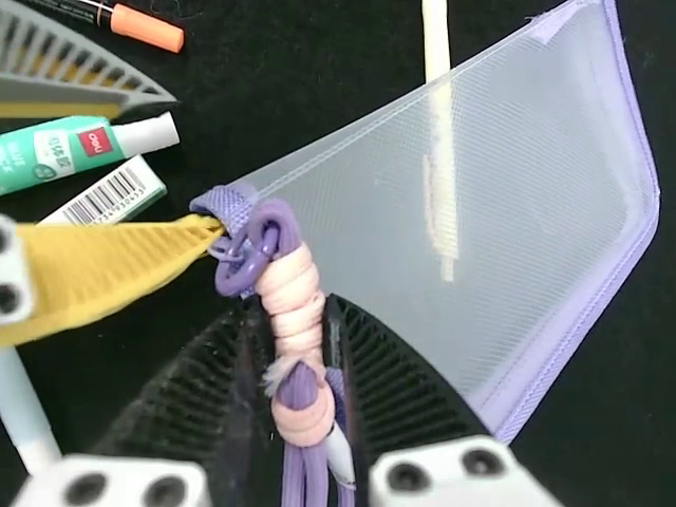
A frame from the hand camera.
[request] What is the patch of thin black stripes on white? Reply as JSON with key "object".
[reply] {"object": "barcode"}
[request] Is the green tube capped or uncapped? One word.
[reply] Capped
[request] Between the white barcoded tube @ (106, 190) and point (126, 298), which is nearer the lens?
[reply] Point (126, 298)
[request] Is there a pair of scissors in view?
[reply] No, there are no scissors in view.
